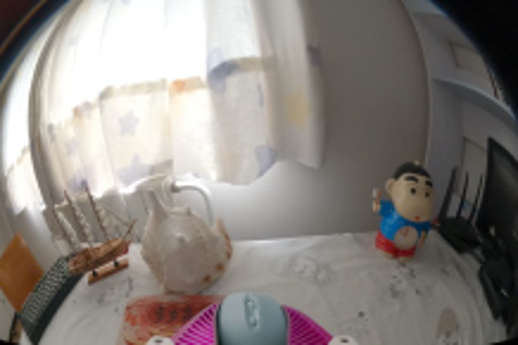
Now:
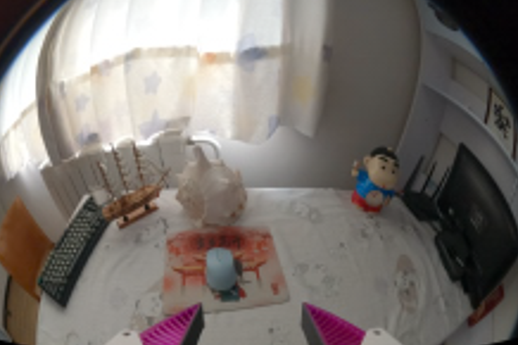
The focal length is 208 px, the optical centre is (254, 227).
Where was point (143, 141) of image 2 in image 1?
[125, 189]
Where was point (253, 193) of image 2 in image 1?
[240, 249]
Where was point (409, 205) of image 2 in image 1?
[448, 238]
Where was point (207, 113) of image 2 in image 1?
[186, 152]
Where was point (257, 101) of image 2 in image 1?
[236, 128]
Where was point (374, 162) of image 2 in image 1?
[399, 187]
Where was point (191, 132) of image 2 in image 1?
[175, 177]
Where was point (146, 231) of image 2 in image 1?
[110, 291]
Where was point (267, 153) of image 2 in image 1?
[268, 196]
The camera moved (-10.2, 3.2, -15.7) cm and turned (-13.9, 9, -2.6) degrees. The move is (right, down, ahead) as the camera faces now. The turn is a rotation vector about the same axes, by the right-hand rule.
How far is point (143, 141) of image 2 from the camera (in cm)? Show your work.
Same point in image 1: (125, 189)
Lens distortion: too large to triangulate
Estimated depth ~ 61.2 cm
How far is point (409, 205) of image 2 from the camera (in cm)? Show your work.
Same point in image 1: (448, 238)
Lens distortion: too large to triangulate
Estimated depth ~ 65.0 cm
